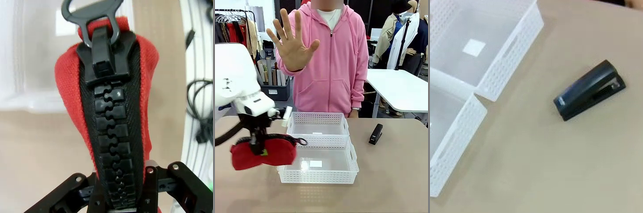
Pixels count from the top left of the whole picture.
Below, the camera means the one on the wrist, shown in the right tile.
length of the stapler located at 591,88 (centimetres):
11.0
